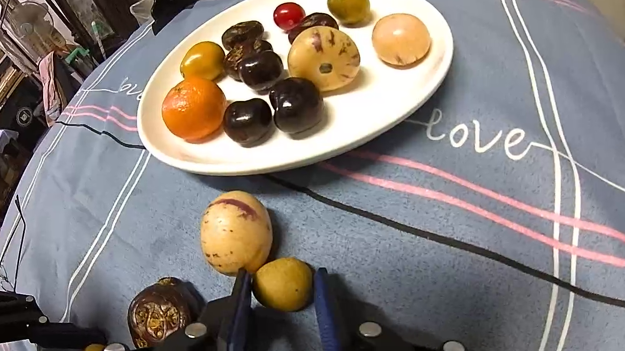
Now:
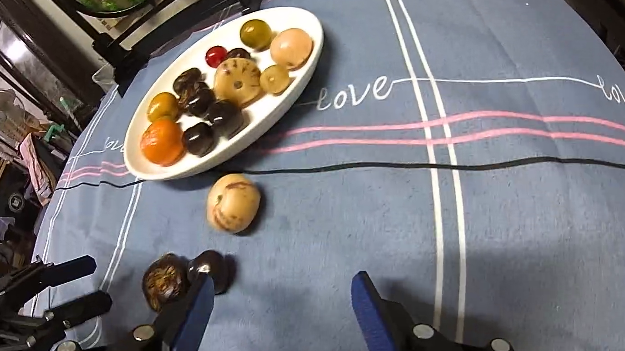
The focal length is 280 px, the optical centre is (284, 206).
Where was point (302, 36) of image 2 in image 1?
[421, 29]
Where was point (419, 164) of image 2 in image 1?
[544, 274]
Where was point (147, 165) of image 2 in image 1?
[163, 132]
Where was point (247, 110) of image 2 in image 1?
[328, 103]
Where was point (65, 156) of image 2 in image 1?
[81, 83]
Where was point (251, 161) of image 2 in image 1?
[320, 180]
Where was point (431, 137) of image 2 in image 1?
[558, 238]
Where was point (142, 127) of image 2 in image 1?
[171, 80]
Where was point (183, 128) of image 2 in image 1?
[229, 99]
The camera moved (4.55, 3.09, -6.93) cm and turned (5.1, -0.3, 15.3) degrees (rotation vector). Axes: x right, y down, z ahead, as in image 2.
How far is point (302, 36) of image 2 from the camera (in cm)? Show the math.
Same point in image 1: (421, 29)
Lens distortion: too large to triangulate
Depth ≈ 22.4 cm
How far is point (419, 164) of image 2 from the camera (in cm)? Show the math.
Same point in image 1: (544, 274)
Lens distortion: too large to triangulate
Depth ≈ 15.3 cm
